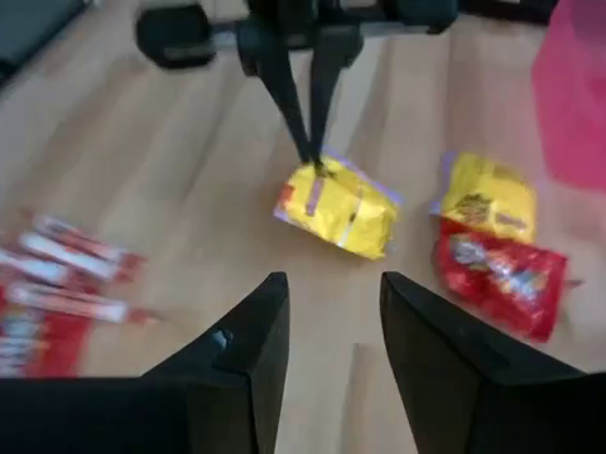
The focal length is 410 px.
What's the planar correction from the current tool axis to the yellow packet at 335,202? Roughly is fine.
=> 1 cm to the right, then 2 cm down.
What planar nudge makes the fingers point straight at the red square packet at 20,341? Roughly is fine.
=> 16 cm to the left, then 8 cm down.
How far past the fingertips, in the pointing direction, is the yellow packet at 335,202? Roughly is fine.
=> About 15 cm.
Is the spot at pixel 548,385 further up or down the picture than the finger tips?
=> Down.
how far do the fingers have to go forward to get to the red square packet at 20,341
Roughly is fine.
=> About 9 cm.
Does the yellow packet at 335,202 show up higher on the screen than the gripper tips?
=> Yes.
